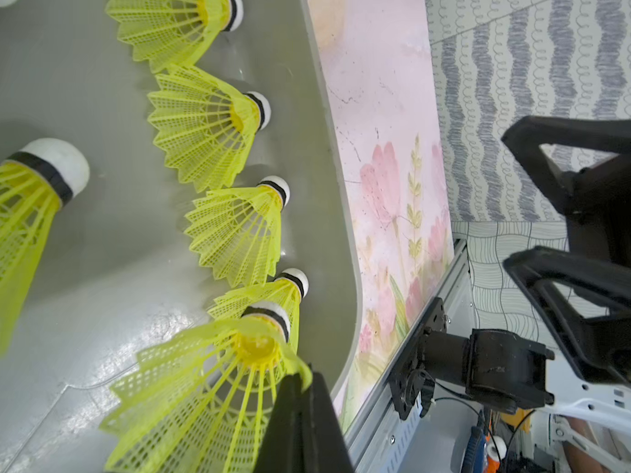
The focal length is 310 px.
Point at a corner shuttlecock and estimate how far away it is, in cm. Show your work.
Position in the image: (171, 7)
Endpoints: (106, 11), (243, 11)
Size in the image = 243 - 106 = 137 px
Physical size ~ 7.9 cm
Distance = focal length * physical size / size in the image = 310 * 7.9 / 137 = 17.9 cm
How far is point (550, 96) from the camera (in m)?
0.521
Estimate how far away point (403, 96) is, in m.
0.451
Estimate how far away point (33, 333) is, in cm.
14.1
